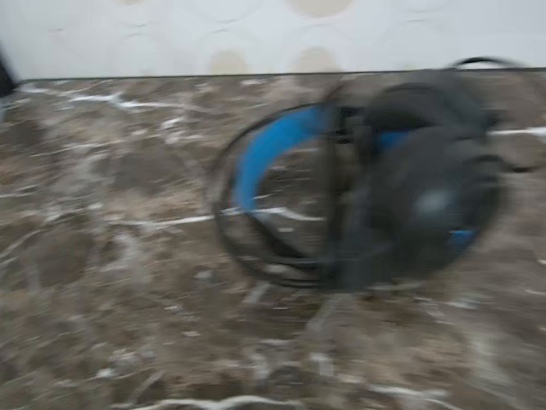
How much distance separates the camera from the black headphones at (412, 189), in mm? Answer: approx. 252mm
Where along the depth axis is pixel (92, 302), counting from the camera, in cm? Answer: approx. 29.3cm
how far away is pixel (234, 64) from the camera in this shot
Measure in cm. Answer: approx. 51.9cm
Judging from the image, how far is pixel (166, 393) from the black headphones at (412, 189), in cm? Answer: approx. 21.0cm
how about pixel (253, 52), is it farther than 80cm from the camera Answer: no
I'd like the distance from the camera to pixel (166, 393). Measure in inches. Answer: approx. 9.8in
